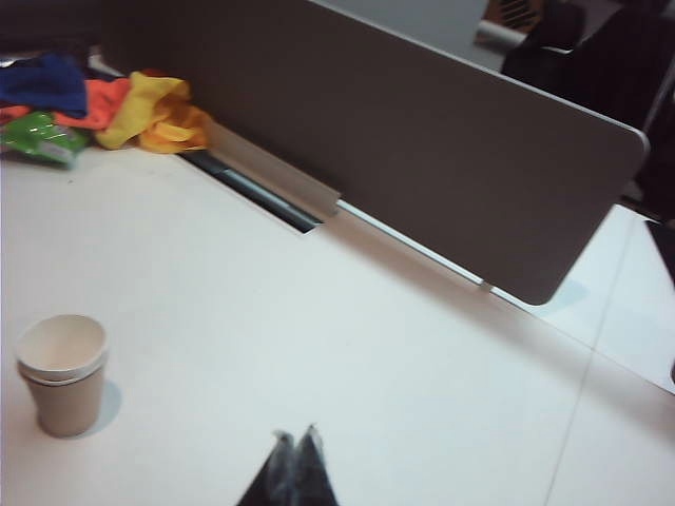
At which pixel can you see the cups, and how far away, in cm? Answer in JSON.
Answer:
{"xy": [64, 375], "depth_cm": 43.2}

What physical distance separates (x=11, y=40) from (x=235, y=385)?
1.021 m

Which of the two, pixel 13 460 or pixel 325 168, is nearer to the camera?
pixel 13 460

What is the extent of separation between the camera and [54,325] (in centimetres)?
46.8

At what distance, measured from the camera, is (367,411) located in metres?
0.605

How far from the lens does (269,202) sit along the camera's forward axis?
0.932 meters

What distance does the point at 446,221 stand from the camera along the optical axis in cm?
84.3

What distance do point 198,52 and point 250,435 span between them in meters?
0.786

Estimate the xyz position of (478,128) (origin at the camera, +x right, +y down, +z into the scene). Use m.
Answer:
(0.209, -0.191, 0.745)

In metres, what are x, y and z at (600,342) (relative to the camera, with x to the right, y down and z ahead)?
(0.442, 0.156, 0.830)

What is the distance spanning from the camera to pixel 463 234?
0.836 m

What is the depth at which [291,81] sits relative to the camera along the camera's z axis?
90.0 cm

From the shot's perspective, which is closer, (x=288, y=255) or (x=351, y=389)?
(x=351, y=389)

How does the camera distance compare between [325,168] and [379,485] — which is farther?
[325,168]

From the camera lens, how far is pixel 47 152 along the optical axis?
0.837 metres

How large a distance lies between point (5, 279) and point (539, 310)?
830 mm

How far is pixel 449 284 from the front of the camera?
862 mm

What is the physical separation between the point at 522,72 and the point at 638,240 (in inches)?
40.97
